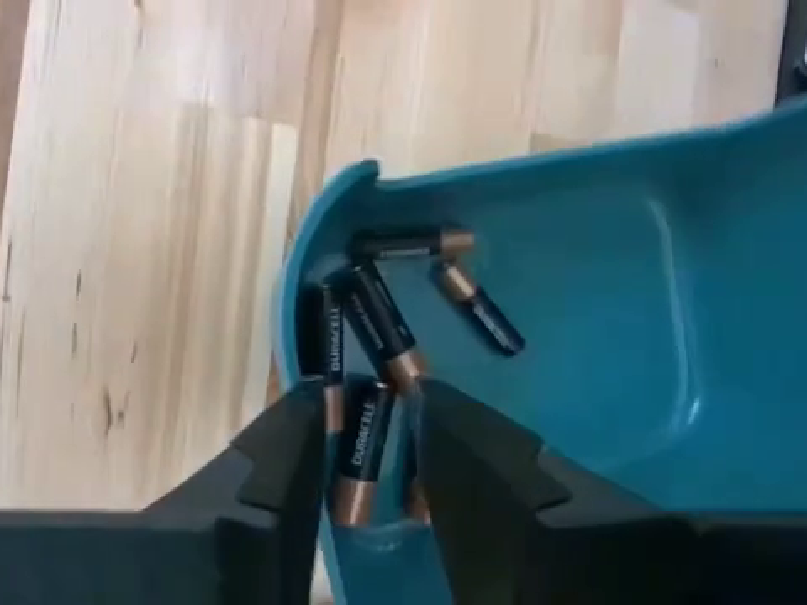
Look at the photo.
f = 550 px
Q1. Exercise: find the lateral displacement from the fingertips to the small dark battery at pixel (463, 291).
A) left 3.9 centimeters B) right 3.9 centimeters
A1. B

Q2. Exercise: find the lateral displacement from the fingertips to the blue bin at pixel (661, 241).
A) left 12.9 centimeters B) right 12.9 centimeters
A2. B

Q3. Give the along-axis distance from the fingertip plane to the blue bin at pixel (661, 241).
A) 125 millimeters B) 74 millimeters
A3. A

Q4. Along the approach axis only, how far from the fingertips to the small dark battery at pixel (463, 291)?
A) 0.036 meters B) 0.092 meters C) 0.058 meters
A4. B

